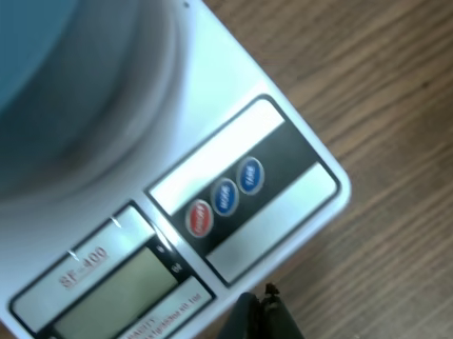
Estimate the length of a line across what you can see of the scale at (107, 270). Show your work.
Physical span ≈ 15.1 cm
Edges: (3, 322), (272, 84)
Span in pixels = √((272 - 3)² + (322 - 84)²) = 359 px
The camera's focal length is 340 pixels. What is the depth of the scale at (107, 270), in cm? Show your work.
Depth = focal length · physical span / span in pixels = 340 · 15.1 / 359 = 14.3 cm
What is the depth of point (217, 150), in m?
0.147
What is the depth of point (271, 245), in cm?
15.0
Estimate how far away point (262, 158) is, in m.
0.149
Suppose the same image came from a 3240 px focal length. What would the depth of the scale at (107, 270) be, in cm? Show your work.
Depth = focal length · physical span / span in pixels = 3240 · 15.1 / 359 = 136.3 cm
